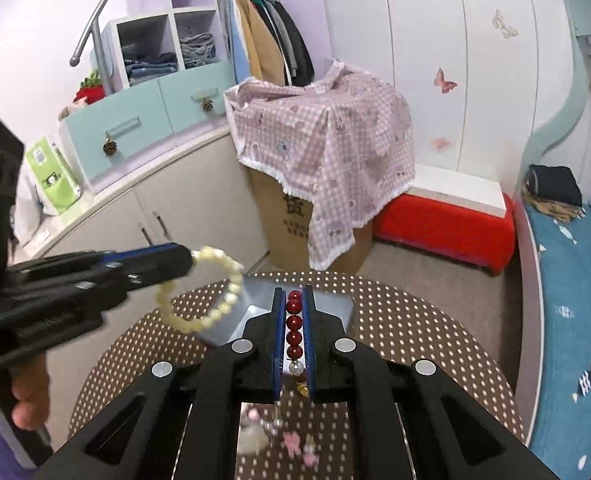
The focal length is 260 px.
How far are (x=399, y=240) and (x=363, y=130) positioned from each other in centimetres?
69.1

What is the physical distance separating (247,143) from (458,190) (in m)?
0.993

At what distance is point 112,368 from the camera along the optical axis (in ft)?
0.867

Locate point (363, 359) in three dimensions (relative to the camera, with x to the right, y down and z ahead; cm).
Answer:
(2.2, 3.8, 7.3)

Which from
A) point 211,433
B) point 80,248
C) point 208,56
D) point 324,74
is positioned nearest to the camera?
point 211,433

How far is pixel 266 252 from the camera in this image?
1398mm

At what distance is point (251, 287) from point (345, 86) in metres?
1.195

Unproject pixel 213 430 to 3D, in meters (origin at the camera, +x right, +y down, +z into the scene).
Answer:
(-0.019, 0.044, 0.045)

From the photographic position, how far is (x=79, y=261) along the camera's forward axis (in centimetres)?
12.0

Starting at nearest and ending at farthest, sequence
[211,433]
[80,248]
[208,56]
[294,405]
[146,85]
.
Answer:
1. [211,433]
2. [294,405]
3. [80,248]
4. [146,85]
5. [208,56]

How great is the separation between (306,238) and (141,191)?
703 mm

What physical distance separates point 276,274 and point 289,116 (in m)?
0.603

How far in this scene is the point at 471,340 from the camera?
0.239 meters

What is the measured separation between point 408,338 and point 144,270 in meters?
0.277

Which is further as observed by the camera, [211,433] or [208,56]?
[208,56]

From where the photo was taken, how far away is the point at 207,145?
88.7 cm

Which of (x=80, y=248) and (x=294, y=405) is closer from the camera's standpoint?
(x=294, y=405)

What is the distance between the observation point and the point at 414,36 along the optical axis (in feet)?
2.887

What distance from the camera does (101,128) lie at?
1.968 feet

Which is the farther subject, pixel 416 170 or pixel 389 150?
pixel 416 170

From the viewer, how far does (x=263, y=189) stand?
43.53 inches

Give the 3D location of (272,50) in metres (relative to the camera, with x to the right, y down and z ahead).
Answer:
(-0.105, -0.891, 0.961)

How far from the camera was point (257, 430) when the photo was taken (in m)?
0.200
